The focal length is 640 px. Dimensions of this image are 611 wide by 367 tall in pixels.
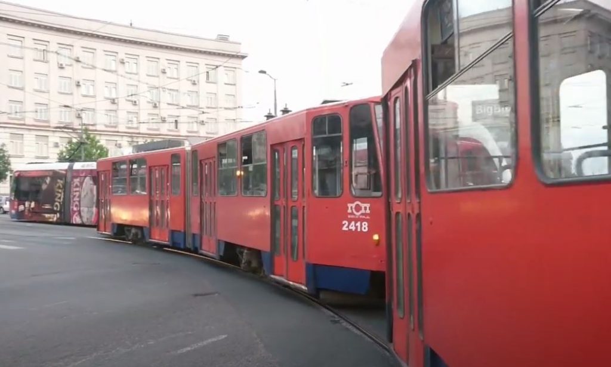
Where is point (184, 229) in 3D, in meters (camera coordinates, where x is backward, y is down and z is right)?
(-15.58, 1.11, -2.94)

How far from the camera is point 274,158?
9.84m

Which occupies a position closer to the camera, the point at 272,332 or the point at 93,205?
the point at 272,332

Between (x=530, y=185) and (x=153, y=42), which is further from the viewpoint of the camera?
(x=153, y=42)

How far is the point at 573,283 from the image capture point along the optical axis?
1940mm

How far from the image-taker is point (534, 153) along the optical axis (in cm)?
227

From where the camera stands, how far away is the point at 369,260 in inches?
301

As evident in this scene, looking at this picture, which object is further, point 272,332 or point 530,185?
point 272,332

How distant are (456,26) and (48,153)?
60138 mm

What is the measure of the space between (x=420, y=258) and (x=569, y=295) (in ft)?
6.53

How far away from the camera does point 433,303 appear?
3.53 meters

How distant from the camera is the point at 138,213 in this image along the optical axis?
18547 mm

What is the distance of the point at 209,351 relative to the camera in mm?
6336

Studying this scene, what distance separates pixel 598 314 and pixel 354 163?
6236 millimetres

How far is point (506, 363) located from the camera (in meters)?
2.41

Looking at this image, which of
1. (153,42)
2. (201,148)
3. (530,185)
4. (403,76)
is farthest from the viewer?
(153,42)

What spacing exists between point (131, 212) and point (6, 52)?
4240cm

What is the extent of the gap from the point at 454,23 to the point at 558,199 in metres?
1.38

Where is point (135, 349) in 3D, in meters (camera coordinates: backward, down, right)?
(-6.43, 1.66, -1.70)

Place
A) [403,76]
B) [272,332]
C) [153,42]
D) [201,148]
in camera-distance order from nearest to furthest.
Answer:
[403,76], [272,332], [201,148], [153,42]

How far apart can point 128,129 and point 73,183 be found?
31.3 meters

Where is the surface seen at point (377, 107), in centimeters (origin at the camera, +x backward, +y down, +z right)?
(-780, -93, 88)

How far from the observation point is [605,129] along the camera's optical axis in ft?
6.23
